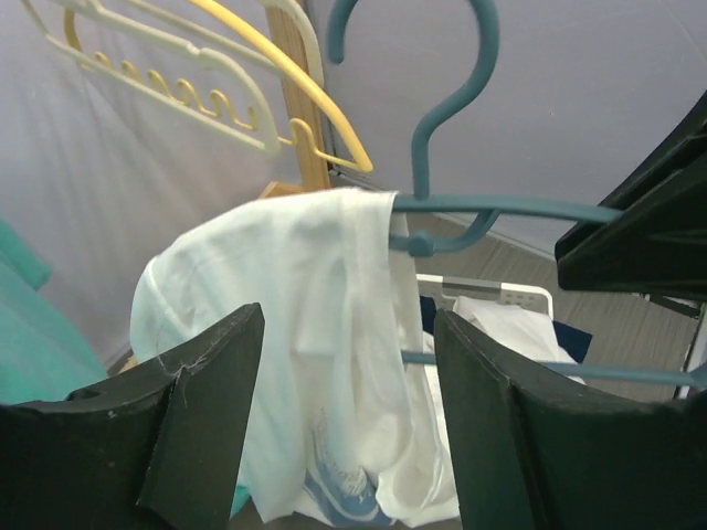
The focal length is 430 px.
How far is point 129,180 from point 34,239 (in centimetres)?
14.4

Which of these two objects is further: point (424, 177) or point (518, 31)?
point (518, 31)

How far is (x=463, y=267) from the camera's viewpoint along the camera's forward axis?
721 millimetres

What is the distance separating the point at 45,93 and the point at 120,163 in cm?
12.4

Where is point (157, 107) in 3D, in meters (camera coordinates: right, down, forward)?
(-0.281, -0.228, 0.615)

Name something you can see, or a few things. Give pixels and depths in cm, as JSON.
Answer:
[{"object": "cloth", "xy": [298, 320], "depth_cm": 21.7}]

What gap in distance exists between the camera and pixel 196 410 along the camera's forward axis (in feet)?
0.284

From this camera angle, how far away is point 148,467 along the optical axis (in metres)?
0.067

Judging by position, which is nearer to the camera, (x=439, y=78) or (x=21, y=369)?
(x=21, y=369)

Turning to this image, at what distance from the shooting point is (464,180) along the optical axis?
2.585ft

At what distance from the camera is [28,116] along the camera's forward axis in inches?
19.55

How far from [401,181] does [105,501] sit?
2.847ft

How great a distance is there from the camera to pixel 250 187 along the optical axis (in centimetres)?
82.3

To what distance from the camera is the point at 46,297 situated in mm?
597

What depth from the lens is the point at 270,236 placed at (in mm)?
197

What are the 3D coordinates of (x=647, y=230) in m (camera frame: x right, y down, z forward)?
(0.104, -0.013, 0.151)

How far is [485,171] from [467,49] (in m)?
0.206

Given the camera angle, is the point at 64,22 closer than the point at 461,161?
Yes
